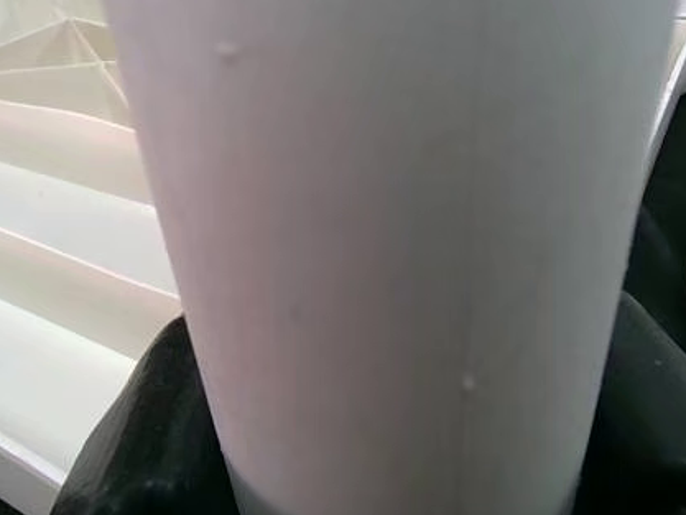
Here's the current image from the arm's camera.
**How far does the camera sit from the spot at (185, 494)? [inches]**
I'd say 2.2 in.

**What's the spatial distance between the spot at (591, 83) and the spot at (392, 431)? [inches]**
I get 1.2 in.

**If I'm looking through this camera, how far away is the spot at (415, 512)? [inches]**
The depth is 2.2 in.

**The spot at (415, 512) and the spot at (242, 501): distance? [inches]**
approx 0.7 in

